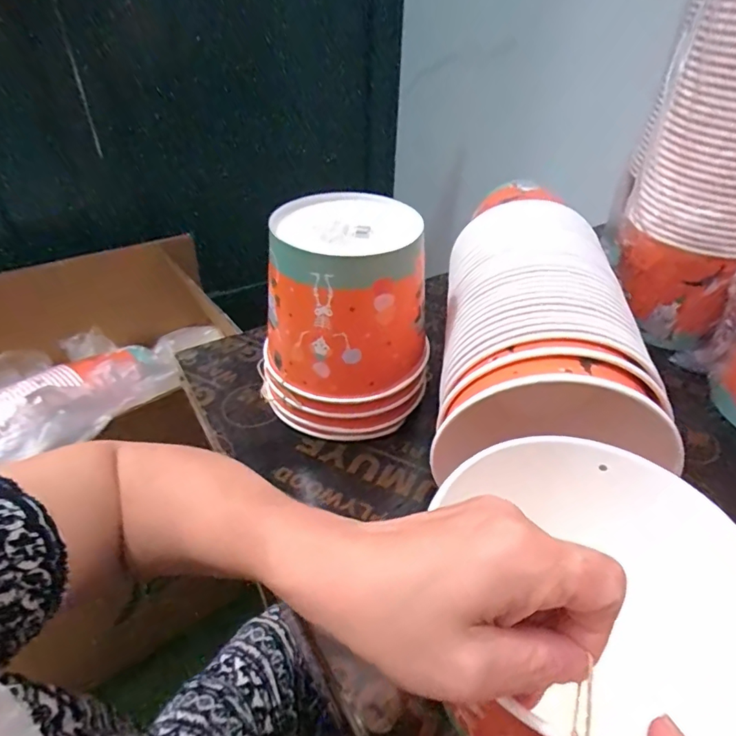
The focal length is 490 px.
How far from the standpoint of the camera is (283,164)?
3.032 feet

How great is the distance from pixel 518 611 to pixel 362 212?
366 millimetres

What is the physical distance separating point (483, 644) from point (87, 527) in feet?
0.800

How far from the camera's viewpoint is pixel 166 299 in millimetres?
1235

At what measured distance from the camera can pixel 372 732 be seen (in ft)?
0.996

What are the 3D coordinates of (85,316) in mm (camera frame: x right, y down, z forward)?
(-710, -129, 1243)

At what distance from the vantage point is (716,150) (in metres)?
0.472

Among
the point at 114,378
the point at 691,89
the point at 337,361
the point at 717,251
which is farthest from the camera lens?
the point at 114,378

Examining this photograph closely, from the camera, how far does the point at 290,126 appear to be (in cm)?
83.4

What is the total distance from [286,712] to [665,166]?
2.390 feet

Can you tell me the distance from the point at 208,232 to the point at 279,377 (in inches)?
31.03

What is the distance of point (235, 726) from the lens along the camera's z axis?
0.512 m

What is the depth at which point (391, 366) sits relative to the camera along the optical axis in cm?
44.3

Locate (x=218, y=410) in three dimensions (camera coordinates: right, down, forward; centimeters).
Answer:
(-15.6, 4.5, 51.5)

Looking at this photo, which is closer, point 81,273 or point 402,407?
point 402,407

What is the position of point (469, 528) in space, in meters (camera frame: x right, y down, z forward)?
(0.038, 0.061, 0.187)

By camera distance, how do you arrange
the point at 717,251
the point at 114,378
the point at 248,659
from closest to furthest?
the point at 717,251, the point at 248,659, the point at 114,378

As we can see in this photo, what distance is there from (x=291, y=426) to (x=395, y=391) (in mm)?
111

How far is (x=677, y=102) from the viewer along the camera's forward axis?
0.495 m

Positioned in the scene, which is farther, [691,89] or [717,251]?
[717,251]

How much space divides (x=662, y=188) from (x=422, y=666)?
0.547m

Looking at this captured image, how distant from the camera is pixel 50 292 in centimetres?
114.3
